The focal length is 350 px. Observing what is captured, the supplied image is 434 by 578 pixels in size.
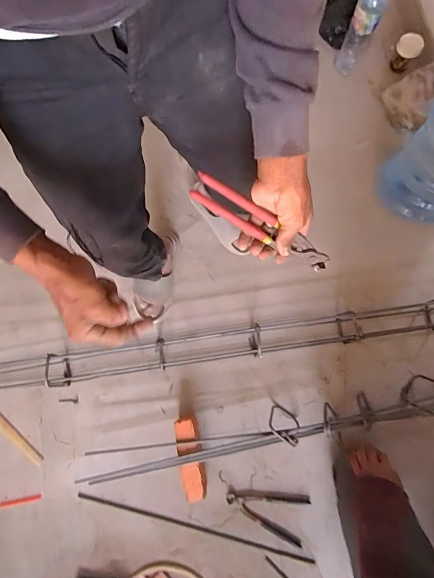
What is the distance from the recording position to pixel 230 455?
3.123 ft

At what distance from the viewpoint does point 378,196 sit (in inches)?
43.90

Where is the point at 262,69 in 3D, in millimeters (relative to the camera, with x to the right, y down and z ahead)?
(46, -221, 350)

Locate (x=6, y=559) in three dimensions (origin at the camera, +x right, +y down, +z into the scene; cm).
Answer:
(-54.3, 69.9, 90.1)

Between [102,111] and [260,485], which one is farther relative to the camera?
[260,485]

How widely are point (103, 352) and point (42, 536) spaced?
0.485 m

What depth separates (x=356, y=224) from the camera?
1093mm

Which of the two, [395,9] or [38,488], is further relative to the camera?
[395,9]

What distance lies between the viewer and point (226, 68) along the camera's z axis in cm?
43.9

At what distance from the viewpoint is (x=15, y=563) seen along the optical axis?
89.7 cm

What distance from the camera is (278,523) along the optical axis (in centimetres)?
89.0

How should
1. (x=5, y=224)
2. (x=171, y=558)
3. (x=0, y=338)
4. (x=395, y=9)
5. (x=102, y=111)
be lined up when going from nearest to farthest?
(x=5, y=224), (x=102, y=111), (x=171, y=558), (x=0, y=338), (x=395, y=9)

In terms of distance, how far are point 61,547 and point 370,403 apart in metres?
0.886

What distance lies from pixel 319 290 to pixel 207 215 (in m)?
0.414

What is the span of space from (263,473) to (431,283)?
740 millimetres

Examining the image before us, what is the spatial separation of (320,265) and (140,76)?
1.119 feet

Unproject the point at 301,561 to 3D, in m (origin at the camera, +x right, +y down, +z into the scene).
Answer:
(0.214, 0.687, 0.880)

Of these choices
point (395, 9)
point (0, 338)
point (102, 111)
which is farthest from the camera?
point (395, 9)

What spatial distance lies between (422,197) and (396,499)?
756mm

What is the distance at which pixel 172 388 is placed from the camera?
97.5 centimetres

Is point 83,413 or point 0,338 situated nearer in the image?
point 83,413

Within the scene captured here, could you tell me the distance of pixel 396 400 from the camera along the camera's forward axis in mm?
952

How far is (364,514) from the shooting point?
0.716 metres
